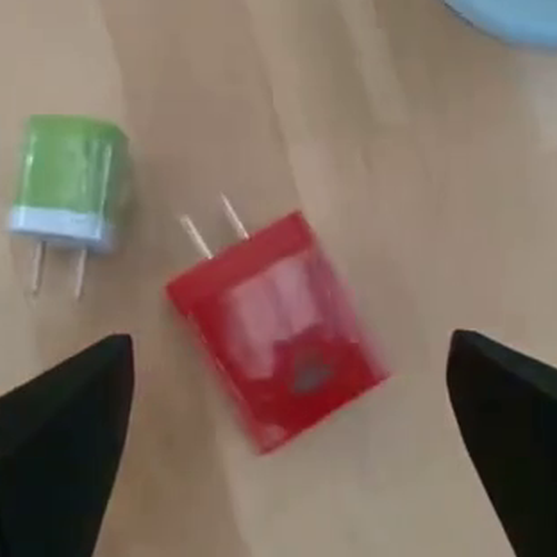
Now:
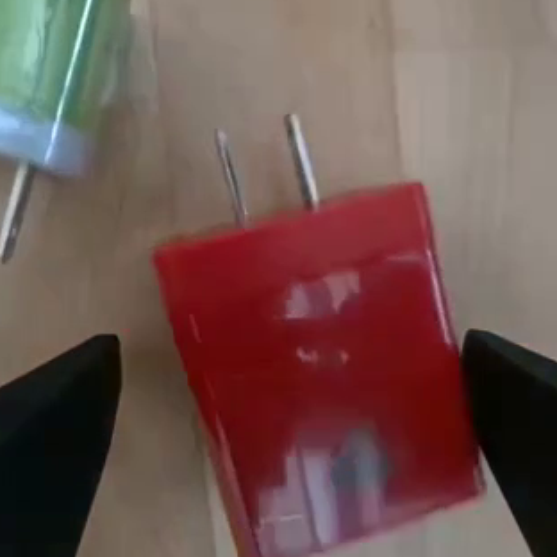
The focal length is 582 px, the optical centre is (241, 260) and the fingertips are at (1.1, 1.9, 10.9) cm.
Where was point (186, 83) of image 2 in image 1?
[165, 188]
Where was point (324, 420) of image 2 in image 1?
[281, 352]
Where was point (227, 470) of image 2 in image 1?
[235, 392]
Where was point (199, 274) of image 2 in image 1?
[192, 287]
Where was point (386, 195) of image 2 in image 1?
[282, 221]
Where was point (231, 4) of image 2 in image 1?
[184, 138]
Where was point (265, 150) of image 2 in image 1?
[215, 218]
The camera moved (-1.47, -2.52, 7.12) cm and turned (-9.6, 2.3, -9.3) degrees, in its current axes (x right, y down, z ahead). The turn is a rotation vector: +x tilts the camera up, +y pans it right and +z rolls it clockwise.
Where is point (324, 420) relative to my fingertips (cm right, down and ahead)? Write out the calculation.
In image 1: (281, 352)
Lens distortion: small
Corrected for the turn = (281, 352) rotated by (9.6, -2.3, 9.3) degrees = (250, 257)
Parallax in y = 257 − 420 = -163 px
Pixels from centre = 257 − 260 = -3 px
Depth = (focal length × move down − pixels from centre × move ahead) / parallax = (582 × (-2.52) − (-3) × 7.12) / (-163) = (-1466.64 − (-21.36)) / (-163) = -1445.28 / (-163) = 8.9 cm
Right of the camera = (x − centre x) × depth / focal length = (324 − 241) × 8.9 / 582 = 1.3 cm
Down from the camera = (y − centre y) × depth / focal length = (420 − 260) × 8.9 / 582 = 2.4 cm
From the fingertips = (right, down, depth) − fingertips = (1.3, 2.4, 8.9) − (1.1, 1.9, 10.9) = (0.2, 0.5, -2.0) cm
If I closed now, would that point be between the fingertips? yes
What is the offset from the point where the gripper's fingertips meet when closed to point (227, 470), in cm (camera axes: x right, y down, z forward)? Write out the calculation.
In image 1: (235, 392)
Lens distortion: small
Corrected for the turn = (235, 392) rotated by (9.6, -2.3, 9.3) degrees = (199, 288)
Parallax in y = 288 − 470 = -182 px
Pixels from centre = 288 − 260 = 28 px
Depth = (focal length × move down − pixels from centre × move ahead) / parallax = (582 × (-2.52) − 28 × 7.12) / (-182) = (-1466.64 − 199.36) / (-182) = -1666 / (-182) = 9.2 cm
Right of the camera = (x − centre x) × depth / focal length = (227 − 241) × 9.2 / 582 = -0.2 cm
Down from the camera = (y − centre y) × depth / focal length = (470 − 260) × 9.2 / 582 = 3.3 cm
From the fingertips = (right, down, depth) − fingertips = (-0.2, 3.3, 9.2) − (1.1, 1.9, 10.9) = (-1.3, 1.4, -1.7) cm
If I closed now, would that point be between the fingertips? yes
